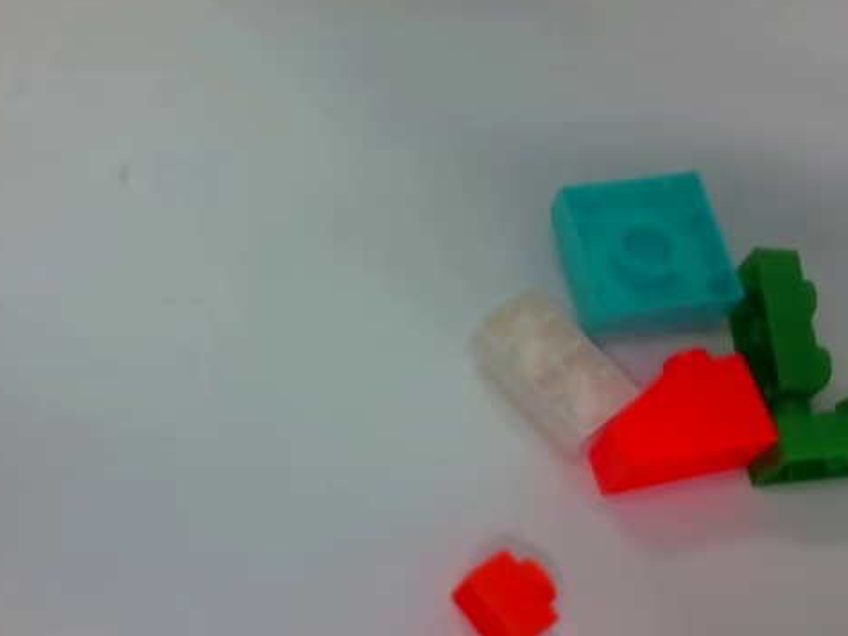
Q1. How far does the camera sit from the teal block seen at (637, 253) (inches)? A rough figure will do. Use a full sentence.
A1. The range from the camera to the teal block seen at (637, 253) is 9 in.

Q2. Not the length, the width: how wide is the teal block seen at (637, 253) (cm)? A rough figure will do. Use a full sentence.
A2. Width-wise, the teal block seen at (637, 253) comes in at 3 cm.

